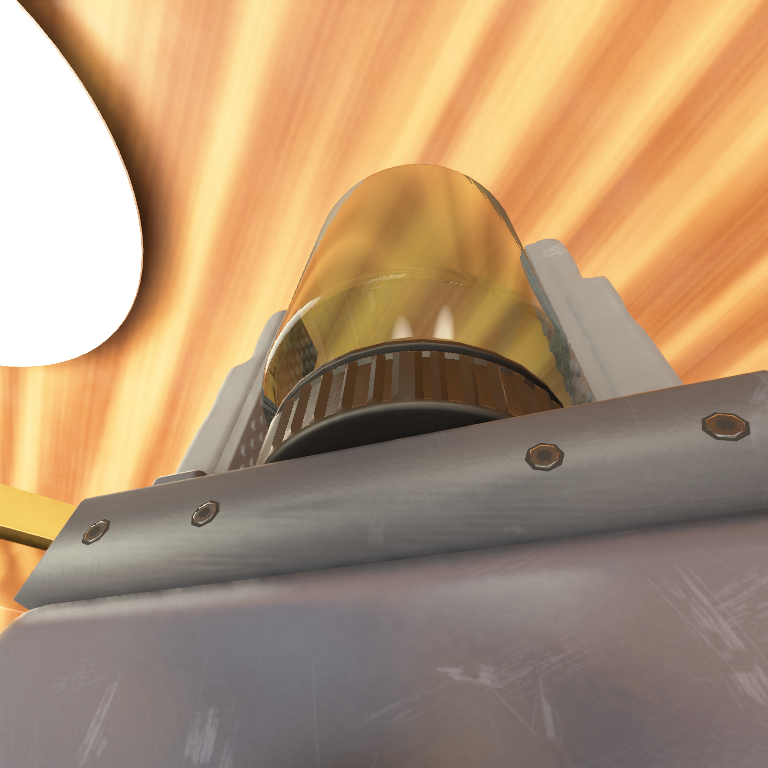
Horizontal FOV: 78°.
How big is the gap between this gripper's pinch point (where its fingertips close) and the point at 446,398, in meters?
0.088

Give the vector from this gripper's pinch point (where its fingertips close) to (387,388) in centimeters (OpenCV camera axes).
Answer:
(-0.9, 2.7, -8.0)

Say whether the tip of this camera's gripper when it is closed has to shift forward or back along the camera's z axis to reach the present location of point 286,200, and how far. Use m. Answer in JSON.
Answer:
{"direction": "forward", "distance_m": 0.123}

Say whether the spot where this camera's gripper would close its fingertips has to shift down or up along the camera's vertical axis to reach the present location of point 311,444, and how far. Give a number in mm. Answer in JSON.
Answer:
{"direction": "down", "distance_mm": 36}

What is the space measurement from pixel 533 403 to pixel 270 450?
4.5 centimetres

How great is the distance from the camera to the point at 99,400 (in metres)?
0.386

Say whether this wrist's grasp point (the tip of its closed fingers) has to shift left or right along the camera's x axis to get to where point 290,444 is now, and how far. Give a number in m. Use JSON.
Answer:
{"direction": "left", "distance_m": 0.024}

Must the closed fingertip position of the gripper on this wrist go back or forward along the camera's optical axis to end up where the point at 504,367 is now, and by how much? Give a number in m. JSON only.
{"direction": "back", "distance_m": 0.073}

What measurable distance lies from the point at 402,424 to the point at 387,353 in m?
0.016

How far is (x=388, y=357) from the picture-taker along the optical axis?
3.13 inches

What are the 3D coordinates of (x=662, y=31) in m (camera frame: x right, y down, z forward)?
(0.130, -0.165, 0.220)

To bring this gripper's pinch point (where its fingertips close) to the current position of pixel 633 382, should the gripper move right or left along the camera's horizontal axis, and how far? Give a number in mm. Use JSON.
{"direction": "right", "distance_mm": 34}

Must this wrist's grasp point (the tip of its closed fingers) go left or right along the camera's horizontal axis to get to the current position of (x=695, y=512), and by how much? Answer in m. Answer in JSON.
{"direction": "right", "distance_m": 0.024}

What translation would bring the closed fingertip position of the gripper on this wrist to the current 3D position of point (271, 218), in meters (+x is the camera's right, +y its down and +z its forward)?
(-0.077, -0.074, 0.130)

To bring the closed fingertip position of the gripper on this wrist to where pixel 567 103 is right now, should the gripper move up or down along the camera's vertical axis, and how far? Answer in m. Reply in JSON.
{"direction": "up", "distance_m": 0.117}

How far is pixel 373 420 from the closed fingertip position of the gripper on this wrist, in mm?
89

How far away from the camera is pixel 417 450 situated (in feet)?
0.224

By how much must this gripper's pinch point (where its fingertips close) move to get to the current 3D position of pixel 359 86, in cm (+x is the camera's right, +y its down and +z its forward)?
(-2.2, -12.5, 8.5)

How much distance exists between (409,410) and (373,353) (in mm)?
17

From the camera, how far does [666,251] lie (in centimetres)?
28.6
